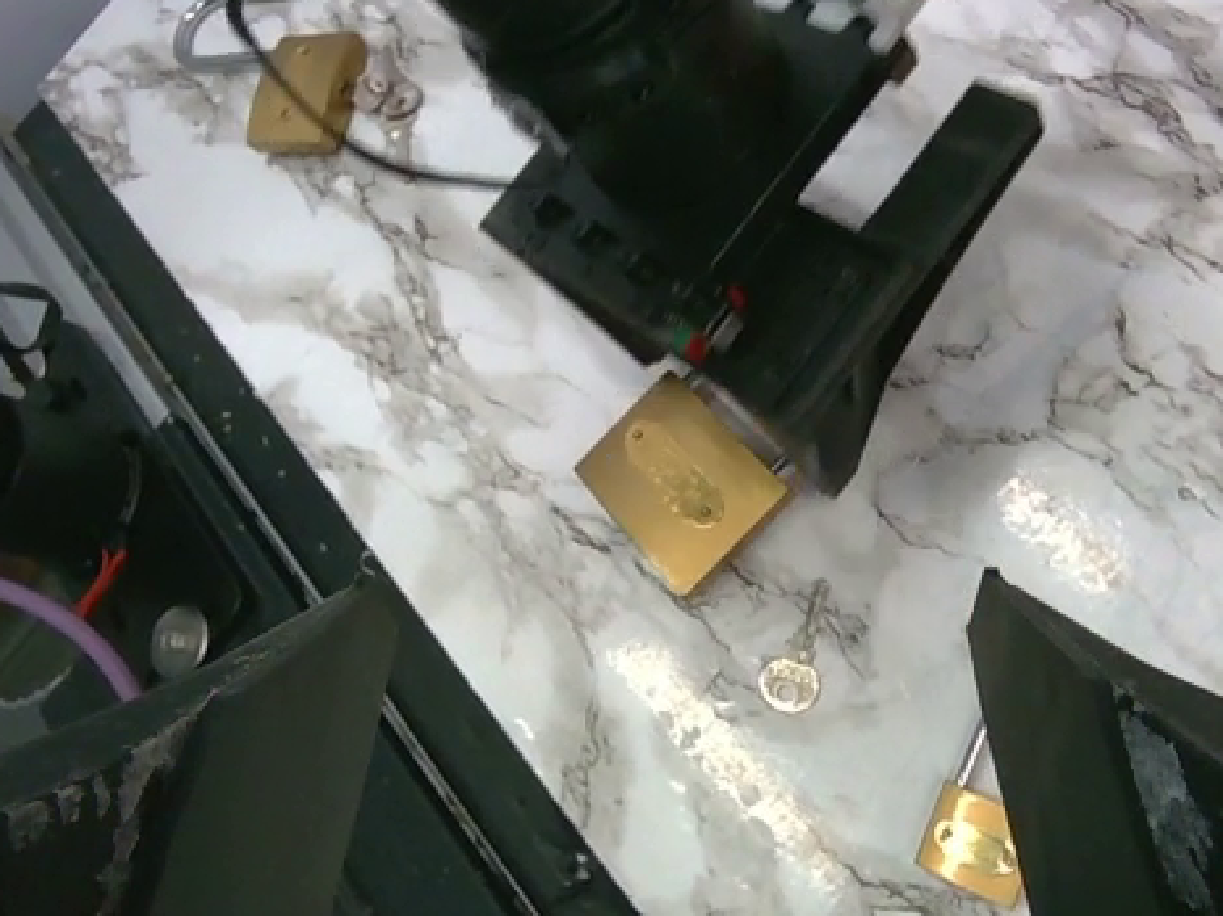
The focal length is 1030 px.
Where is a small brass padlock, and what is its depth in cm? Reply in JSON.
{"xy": [324, 66], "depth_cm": 46.0}
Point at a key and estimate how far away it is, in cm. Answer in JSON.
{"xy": [791, 683], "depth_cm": 33.3}
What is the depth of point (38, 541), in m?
0.414
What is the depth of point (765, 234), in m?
0.242
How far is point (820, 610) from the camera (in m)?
0.335
